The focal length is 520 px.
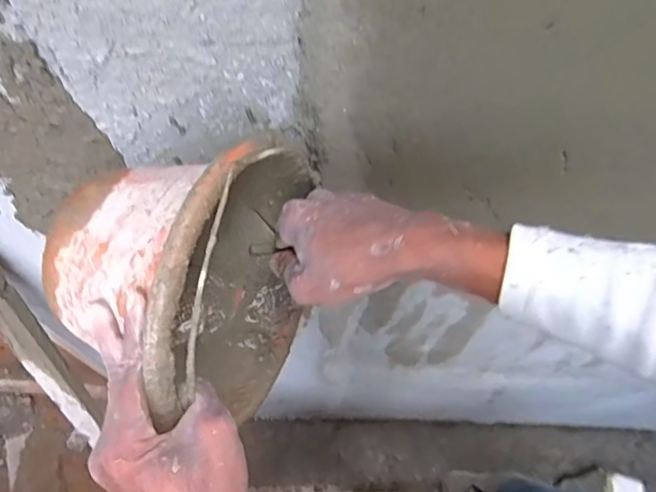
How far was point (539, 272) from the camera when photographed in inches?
13.08

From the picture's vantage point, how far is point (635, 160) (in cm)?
66.0

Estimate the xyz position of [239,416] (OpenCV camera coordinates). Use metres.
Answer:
(-0.078, 0.150, 0.453)

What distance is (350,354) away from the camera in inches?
55.03

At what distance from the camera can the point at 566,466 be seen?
2.434m

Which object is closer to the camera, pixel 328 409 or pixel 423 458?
pixel 328 409

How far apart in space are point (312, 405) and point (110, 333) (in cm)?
182.2

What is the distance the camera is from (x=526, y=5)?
0.451m

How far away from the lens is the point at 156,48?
0.490m

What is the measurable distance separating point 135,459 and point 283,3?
0.376m

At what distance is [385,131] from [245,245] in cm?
20.8

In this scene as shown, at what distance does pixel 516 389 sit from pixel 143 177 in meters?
1.757

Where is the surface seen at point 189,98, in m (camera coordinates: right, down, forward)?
(-0.151, -0.160, 0.552)

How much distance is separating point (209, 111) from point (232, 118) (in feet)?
0.089

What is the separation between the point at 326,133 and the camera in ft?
1.951

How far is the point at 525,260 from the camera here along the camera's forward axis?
33.7 centimetres

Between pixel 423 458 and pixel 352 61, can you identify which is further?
pixel 423 458

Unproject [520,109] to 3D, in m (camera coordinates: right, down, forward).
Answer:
(0.202, -0.145, 0.569)

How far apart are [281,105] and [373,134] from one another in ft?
0.357

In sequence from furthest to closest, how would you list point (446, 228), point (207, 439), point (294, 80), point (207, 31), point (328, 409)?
point (328, 409), point (294, 80), point (207, 31), point (446, 228), point (207, 439)

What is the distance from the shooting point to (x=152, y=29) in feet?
1.541

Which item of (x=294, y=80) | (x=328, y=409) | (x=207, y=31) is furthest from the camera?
(x=328, y=409)

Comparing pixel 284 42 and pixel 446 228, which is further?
pixel 284 42
